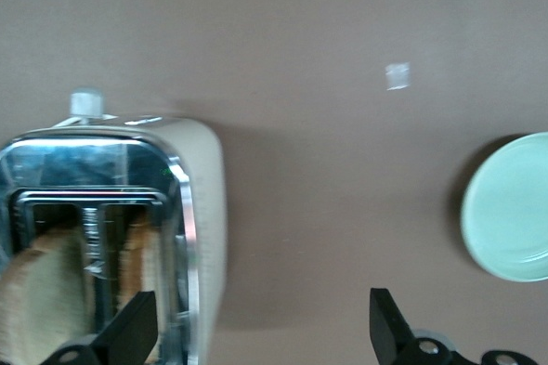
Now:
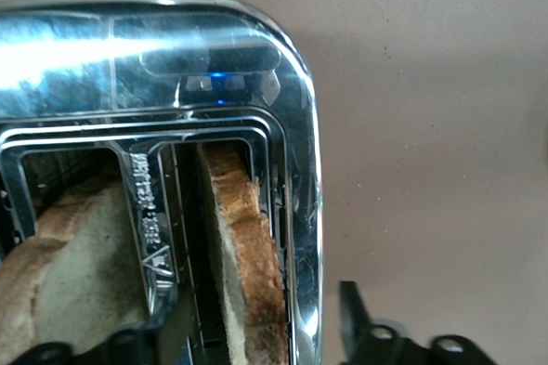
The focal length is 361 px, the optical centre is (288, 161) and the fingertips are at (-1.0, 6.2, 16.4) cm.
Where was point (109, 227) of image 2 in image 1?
[73, 248]
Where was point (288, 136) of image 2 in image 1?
[169, 205]
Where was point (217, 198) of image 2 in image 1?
[131, 235]
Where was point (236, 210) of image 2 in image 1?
[137, 243]
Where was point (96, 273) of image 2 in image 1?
[60, 274]
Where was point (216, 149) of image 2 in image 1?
[138, 208]
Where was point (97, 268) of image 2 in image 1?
[61, 271]
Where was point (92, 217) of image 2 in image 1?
[64, 241]
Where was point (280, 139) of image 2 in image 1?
[165, 206]
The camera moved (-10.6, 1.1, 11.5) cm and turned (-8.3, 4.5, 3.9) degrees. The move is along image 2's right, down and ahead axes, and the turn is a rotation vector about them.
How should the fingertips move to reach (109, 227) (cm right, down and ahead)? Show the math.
Same point in image 1: (73, 248)
Lens distortion: small
Without the rotation = (73, 248) rotated by (8.3, -4.5, -3.9) degrees = (44, 213)
Shift in x = 44 - 109 = -65 px
Pixels from centre = 44 - 288 = -244 px
Depth = (focal length * move right - pixels from centre * move ahead) / shift = (361 * (-10.6) - (-244) * 11.5) / (-65) = (-3826.6 - (-2806)) / (-65) = -1020.6 / (-65) = 15.7 cm
Right of the camera = (x - centre x) * depth / focal length = (109 - 288) * 15.7 / 361 = -7.8 cm
Down from the camera = (y - centre y) * depth / focal length = (227 - 161) * 15.7 / 361 = 2.9 cm
From the fingertips = (right, down, depth) - fingertips = (-7.8, 2.9, 15.7) - (-1.0, 6.2, 16.4) = (-6.8, -3.3, -0.7) cm
Would closing now pinch that exact spot? no
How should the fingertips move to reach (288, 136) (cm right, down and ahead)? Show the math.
Same point in image 1: (169, 205)
Lens distortion: small
Without the rotation = (169, 205) rotated by (8.3, -4.5, -3.9) degrees = (139, 162)
Shift in x = 139 - 288 = -149 px
Pixels from centre = 139 - 288 = -149 px
Depth = (focal length * move right - pixels from centre * move ahead) / shift = (361 * (-10.6) - (-149) * 11.5) / (-149) = (-3826.6 - (-1713.5)) / (-149) = -2113.1 / (-149) = 14.2 cm
Right of the camera = (x - centre x) * depth / focal length = (288 - 288) * 14.2 / 361 = 0.0 cm
Down from the camera = (y - centre y) * depth / focal length = (136 - 161) * 14.2 / 361 = -1.0 cm
From the fingertips = (right, down, depth) - fingertips = (0.0, -1.0, 14.2) - (-1.0, 6.2, 16.4) = (1.0, -7.2, -2.2) cm
Would closing now pinch that exact spot? no
